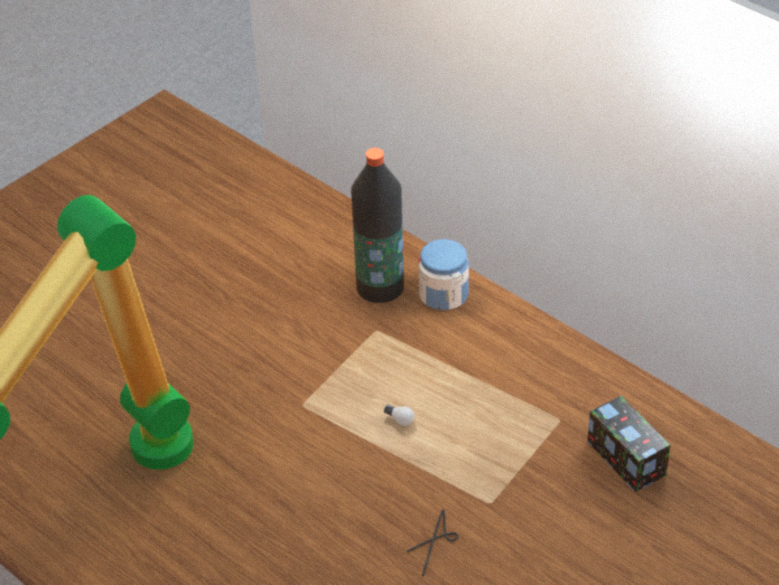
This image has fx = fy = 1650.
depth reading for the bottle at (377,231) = 2.9 m
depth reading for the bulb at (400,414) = 2.8 m
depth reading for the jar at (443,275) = 2.9 m
